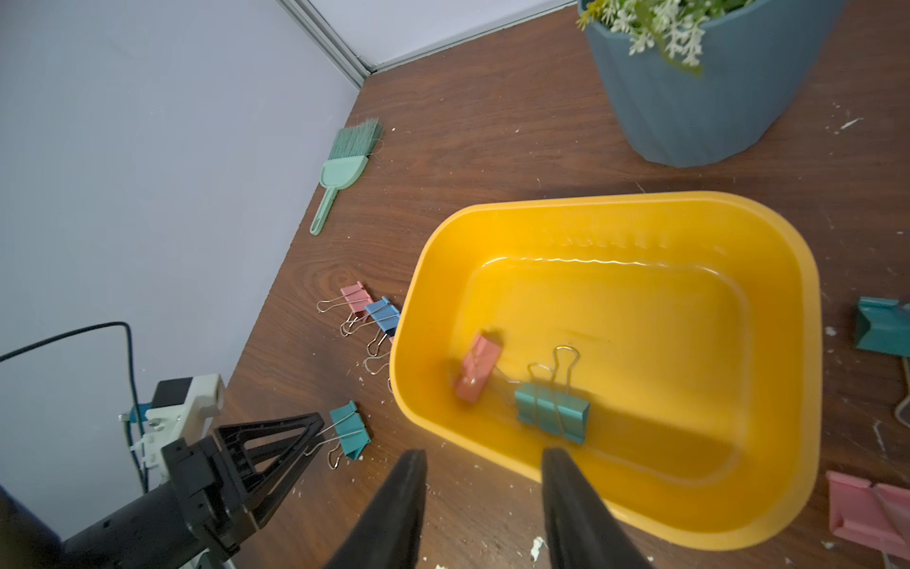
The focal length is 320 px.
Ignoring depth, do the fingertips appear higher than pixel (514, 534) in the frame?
Yes
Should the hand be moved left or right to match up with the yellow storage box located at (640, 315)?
Right
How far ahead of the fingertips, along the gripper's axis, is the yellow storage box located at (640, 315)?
~139 millimetres
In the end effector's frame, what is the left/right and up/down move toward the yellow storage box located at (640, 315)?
123 millimetres right / 33 millimetres down
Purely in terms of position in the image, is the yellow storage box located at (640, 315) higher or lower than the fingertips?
Higher
